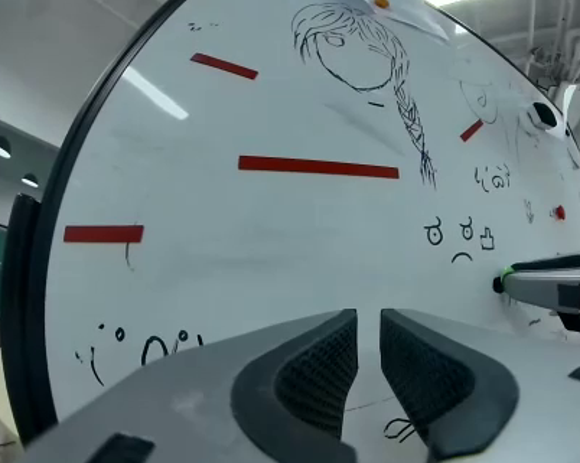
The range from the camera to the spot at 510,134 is 213 mm.
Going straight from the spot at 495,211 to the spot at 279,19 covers 339 mm.
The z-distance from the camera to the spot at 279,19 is 186 mm.
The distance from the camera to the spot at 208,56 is 166 mm.
